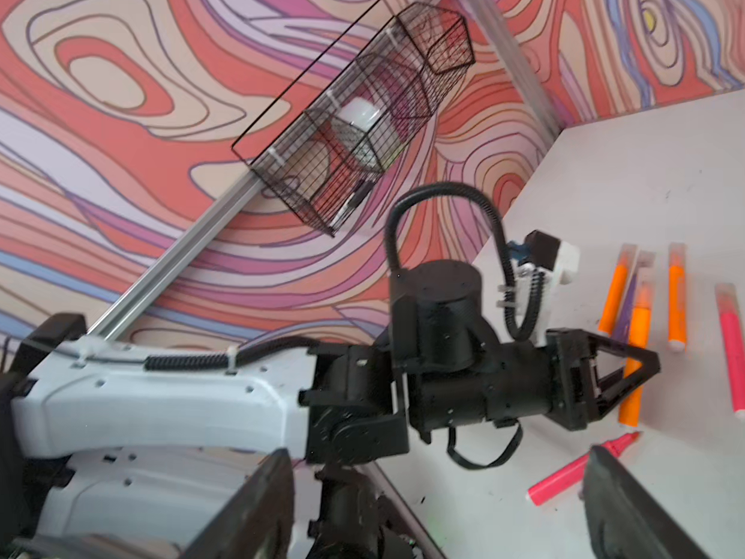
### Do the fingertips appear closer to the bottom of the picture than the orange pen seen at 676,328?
yes

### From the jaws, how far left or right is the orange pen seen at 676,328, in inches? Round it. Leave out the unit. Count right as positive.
10

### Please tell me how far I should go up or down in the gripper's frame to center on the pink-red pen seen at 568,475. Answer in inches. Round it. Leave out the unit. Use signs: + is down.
11

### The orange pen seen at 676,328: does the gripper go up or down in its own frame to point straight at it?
down

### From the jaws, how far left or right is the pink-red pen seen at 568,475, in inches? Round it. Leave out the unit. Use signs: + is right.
5

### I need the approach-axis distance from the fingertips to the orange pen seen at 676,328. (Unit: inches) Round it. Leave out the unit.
10

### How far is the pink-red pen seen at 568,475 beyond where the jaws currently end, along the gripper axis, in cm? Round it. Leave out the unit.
18

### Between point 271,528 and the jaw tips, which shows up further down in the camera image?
point 271,528

